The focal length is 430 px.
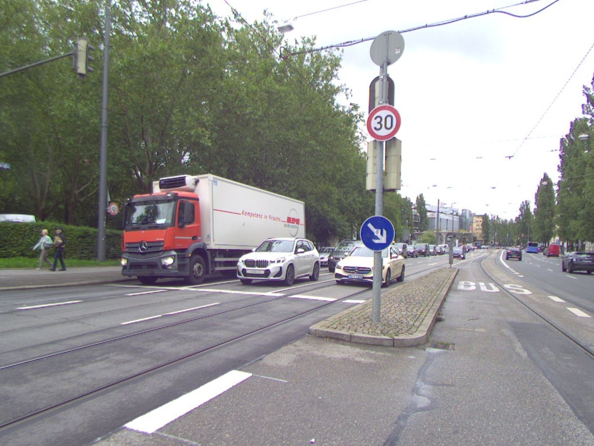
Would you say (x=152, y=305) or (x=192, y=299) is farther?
(x=192, y=299)

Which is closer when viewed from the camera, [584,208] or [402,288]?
[402,288]

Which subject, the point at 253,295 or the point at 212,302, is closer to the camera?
the point at 212,302

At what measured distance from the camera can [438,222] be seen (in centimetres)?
732

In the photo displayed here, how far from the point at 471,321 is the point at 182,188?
9.77 meters

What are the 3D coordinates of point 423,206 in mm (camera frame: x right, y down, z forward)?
(2130, -266, 7482)

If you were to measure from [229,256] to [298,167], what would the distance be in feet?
73.6

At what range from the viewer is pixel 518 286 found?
51.6ft

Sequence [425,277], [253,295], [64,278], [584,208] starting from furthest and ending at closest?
[584,208] > [425,277] > [64,278] > [253,295]

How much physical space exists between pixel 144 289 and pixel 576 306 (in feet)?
35.6

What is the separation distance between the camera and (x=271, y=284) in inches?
508

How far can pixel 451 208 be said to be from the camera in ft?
24.0

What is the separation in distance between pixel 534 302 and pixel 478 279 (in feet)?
21.5

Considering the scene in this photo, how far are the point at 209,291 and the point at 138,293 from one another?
1754 mm

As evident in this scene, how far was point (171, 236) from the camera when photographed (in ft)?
45.1

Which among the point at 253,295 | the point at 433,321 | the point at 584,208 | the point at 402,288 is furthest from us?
the point at 584,208

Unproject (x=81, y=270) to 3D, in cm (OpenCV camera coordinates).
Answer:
(-790, 166, 1537)

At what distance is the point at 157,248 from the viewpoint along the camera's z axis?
45.3 ft

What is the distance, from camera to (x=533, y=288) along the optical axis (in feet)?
49.2

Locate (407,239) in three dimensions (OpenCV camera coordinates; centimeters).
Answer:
(187, 28, 752)

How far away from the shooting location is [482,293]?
12.9 metres

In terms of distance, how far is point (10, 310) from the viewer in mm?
7516

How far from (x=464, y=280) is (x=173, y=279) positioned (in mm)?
10903
